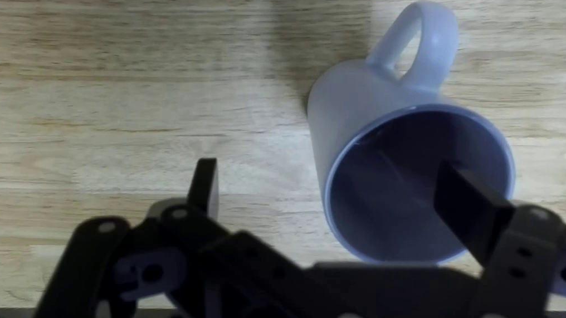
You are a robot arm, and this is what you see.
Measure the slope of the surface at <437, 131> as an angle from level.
87°
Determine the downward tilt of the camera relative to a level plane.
63°
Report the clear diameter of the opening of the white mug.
7.8 centimeters
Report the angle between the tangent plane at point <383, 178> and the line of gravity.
2°
